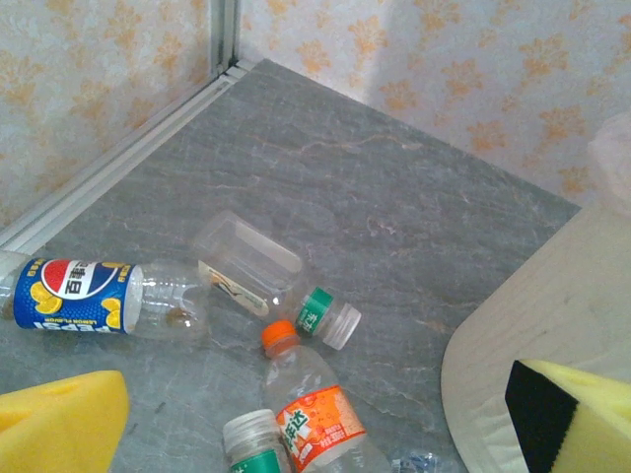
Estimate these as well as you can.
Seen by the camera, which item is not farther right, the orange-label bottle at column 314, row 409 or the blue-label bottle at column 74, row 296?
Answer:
The blue-label bottle
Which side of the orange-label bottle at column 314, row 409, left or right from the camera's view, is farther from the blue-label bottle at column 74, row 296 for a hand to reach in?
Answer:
Right
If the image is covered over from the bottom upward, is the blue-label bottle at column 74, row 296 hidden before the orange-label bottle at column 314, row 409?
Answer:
No
